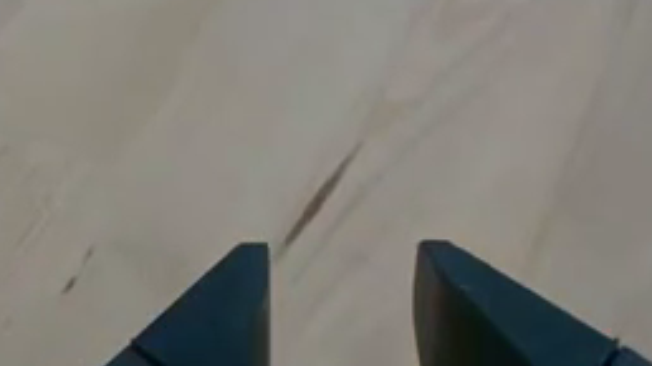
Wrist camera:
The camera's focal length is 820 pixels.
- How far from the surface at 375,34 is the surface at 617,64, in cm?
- about 5.4 centimetres
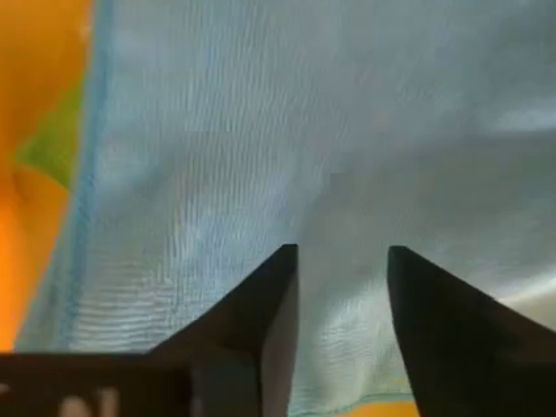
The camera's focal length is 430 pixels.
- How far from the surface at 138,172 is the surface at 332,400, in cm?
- about 13.3 centimetres
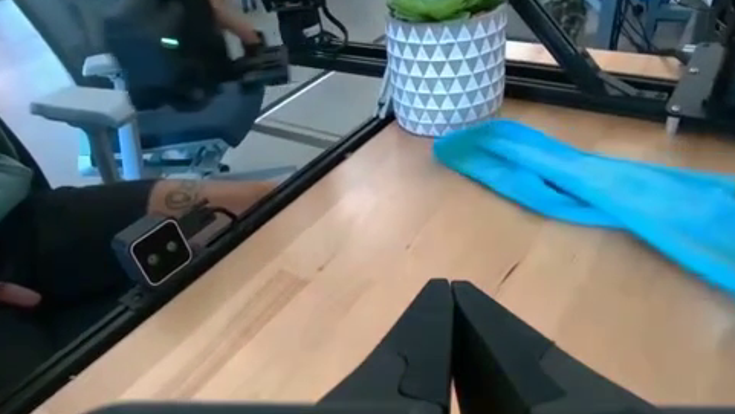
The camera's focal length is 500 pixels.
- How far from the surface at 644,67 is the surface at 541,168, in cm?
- about 31.0 centimetres
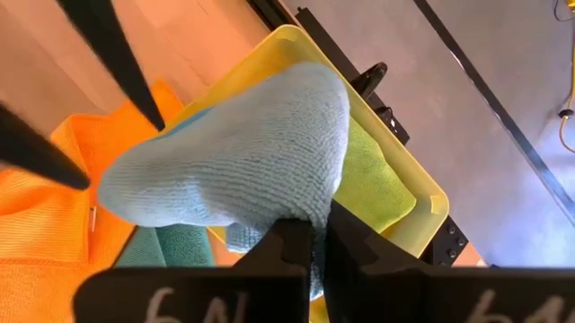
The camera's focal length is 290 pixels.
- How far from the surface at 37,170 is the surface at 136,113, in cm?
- about 18.6 centimetres
